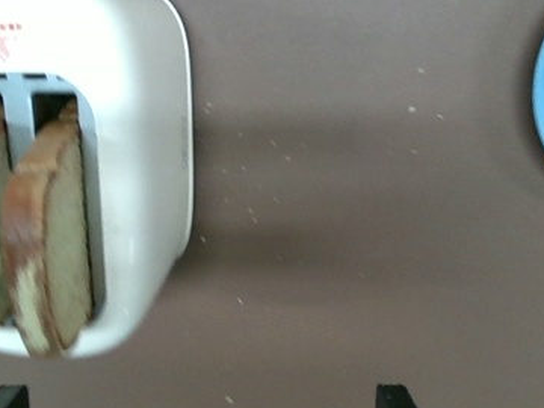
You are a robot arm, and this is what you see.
distance from the spot at pixel (x=102, y=157) to the spot at pixel (x=179, y=70) (m)? No need to be exact. Answer in a sentence.
=> It's about 0.12 m.
Report the depth value at the spot at pixel (x=281, y=355). [m] No need to be exact. Answer in a sentence.
=> The camera is 0.52 m from the spot at pixel (x=281, y=355).
Depth estimate for the spot at pixel (x=179, y=70), please. [m] No need to be exact. Tell me briefly.
=> Approximately 0.40 m.
Given 0.7 m, is the spot at pixel (x=174, y=32) nearer the camera than that?
=> Yes.
From the viewpoint of this shot, is the spot at pixel (x=102, y=157) under 0.17 m away?
=> No.
How long would a straight line from the spot at pixel (x=174, y=32) to the spot at pixel (x=491, y=64) be (m)? No need to be exact. Answer in a sentence.
=> It comes to 0.24 m.
I need to know which of the spot at pixel (x=491, y=64) and the spot at pixel (x=299, y=309) is farther from the camera. Tell me briefly.
=> the spot at pixel (x=299, y=309)
Can you tell how far the spot at pixel (x=268, y=254) is from the camera (m)? No need to be exact. Answer in a sentence.
=> I'd say 0.49 m.
